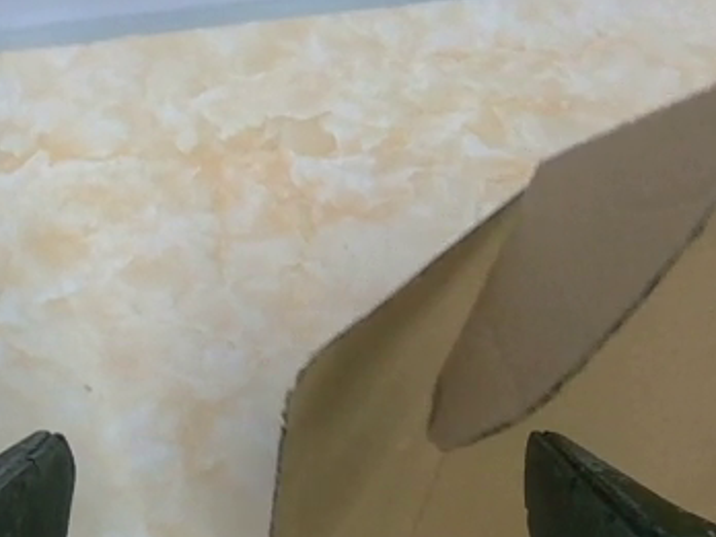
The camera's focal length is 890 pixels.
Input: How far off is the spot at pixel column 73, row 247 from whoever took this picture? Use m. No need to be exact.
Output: Close to 0.39m.
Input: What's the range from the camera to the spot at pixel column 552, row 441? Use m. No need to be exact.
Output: It's roughly 0.14m from the lens.
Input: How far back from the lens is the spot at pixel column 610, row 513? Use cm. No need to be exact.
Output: 11cm, roughly.
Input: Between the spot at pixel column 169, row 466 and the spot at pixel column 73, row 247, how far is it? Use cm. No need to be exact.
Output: That's roughly 11cm.
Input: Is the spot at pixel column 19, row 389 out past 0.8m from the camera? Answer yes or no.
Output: no
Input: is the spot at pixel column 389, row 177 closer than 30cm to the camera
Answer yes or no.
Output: no
